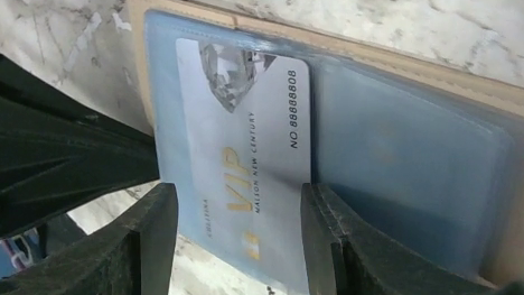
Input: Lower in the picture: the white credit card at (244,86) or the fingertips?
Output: The fingertips
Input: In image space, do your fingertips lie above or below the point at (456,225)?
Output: Above
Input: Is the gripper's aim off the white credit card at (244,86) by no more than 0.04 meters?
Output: Yes
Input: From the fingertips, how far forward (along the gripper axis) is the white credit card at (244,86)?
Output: ~0.027 meters
